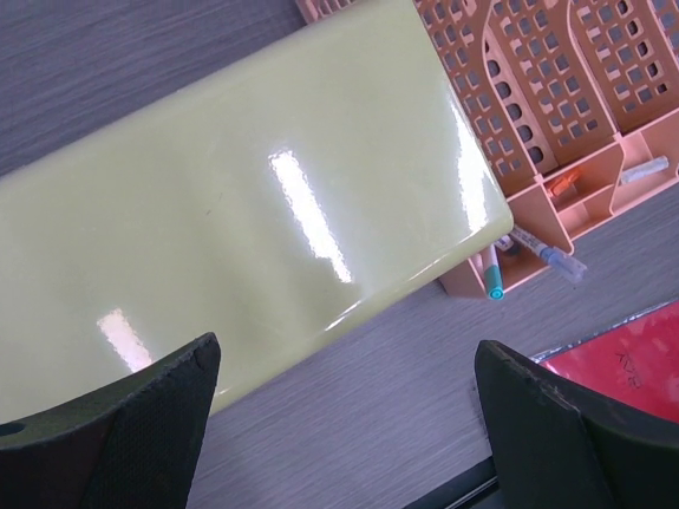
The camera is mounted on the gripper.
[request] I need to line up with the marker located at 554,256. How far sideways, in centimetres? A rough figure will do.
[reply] 15 centimetres right
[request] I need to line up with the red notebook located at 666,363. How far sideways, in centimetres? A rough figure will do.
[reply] 31 centimetres right
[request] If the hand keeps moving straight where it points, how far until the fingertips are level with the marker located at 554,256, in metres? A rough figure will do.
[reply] 0.16 metres
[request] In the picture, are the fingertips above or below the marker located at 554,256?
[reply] below
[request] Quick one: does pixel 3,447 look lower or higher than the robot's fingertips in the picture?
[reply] lower
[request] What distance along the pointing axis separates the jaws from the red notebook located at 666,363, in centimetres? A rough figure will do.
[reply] 15 centimetres
